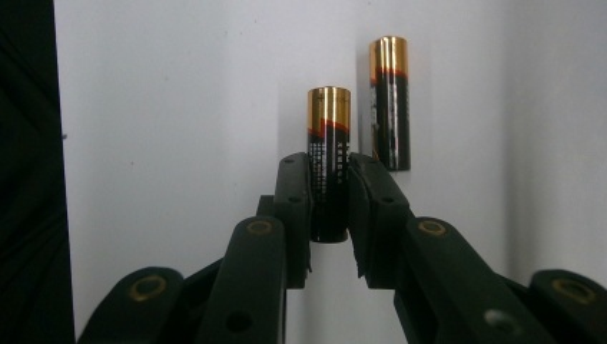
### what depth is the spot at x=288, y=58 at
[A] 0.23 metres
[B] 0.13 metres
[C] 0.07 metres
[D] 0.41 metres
B

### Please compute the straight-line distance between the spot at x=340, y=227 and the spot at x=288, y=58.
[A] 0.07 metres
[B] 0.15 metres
A

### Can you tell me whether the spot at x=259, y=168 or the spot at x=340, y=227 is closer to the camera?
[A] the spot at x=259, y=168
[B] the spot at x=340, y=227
B

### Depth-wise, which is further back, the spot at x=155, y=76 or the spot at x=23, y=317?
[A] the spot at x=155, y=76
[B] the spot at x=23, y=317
B

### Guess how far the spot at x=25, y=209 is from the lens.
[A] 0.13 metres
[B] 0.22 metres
B

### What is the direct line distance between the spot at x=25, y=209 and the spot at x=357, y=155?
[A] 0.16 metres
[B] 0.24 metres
B

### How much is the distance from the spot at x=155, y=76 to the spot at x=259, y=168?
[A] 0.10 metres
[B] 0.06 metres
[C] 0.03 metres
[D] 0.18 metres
B

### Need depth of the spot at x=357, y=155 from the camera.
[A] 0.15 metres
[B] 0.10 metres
B

